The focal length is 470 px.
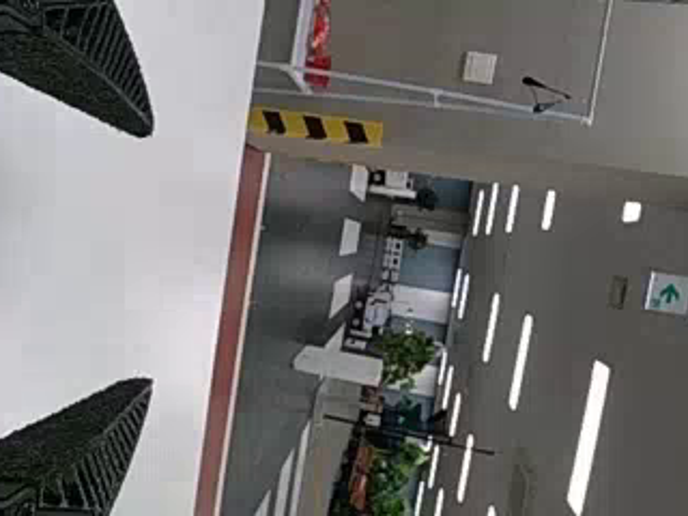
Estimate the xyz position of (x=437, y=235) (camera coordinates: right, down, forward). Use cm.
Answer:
(274.6, -66.6, 1376.2)

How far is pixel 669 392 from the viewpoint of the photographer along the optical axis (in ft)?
9.217

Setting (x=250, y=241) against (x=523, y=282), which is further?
(x=523, y=282)

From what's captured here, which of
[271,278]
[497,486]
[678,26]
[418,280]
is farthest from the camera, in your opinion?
[418,280]

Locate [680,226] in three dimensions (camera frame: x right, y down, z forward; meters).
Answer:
(2.173, -0.202, 3.000)

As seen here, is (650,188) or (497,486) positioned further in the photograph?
(497,486)

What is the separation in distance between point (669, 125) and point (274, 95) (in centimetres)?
161.7

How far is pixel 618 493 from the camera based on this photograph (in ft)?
10.449

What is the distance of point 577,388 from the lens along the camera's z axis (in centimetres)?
423.4

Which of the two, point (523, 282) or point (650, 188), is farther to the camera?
point (523, 282)

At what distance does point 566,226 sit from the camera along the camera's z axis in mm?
5312

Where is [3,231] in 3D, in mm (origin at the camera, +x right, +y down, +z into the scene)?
(-172, -14, 231)

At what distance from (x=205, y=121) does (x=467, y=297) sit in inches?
465.10

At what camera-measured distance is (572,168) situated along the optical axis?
1.992 metres

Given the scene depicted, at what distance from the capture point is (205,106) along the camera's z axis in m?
0.414

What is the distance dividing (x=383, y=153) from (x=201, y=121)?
190.9 cm

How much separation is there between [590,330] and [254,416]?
302.3 centimetres

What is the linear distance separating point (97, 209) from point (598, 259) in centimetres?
467.1

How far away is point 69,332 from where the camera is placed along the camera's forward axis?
29.0 cm

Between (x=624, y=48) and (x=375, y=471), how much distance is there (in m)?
11.482

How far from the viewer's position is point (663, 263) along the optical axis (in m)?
3.121

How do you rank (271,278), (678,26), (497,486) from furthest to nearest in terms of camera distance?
1. (497,486)
2. (271,278)
3. (678,26)

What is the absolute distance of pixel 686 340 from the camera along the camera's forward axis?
2.739 m
